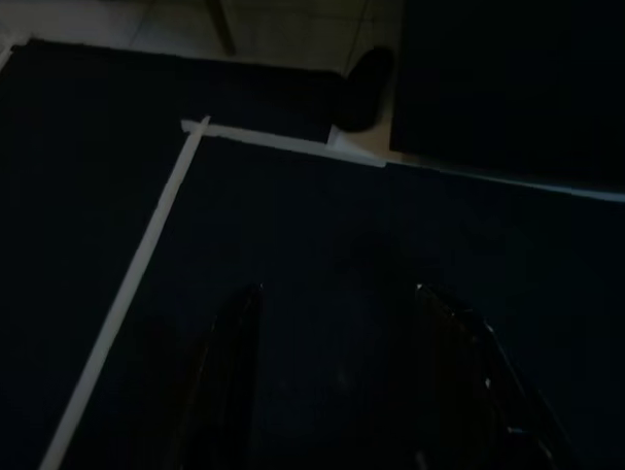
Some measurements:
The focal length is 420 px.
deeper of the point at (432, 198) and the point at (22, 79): point at (22, 79)
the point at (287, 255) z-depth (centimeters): 73.1
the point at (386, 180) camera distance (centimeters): 77.0
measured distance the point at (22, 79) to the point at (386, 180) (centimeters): 86.9
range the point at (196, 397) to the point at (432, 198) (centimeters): 72.2
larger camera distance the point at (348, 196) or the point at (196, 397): point at (348, 196)
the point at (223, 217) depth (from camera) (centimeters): 77.1
